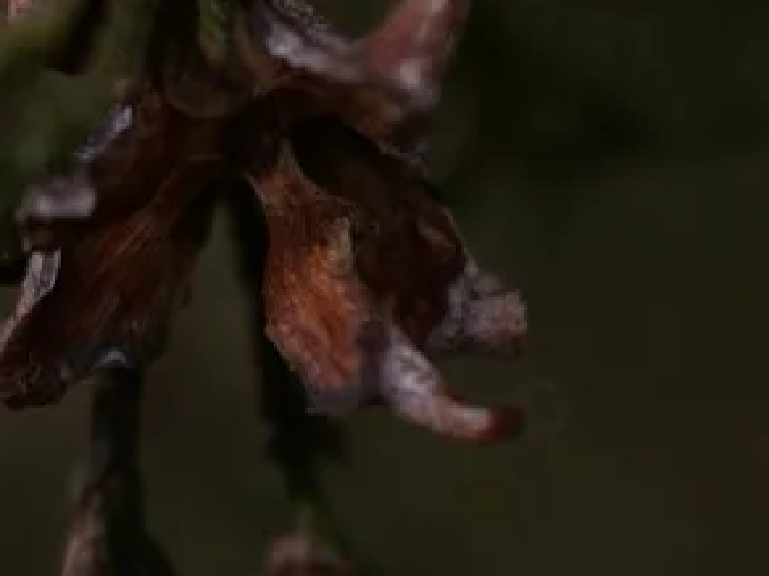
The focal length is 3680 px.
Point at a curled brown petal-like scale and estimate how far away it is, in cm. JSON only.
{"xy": [372, 282], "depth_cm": 10.7}
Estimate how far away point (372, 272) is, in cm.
10.7
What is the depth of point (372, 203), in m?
0.11
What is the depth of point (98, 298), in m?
0.11
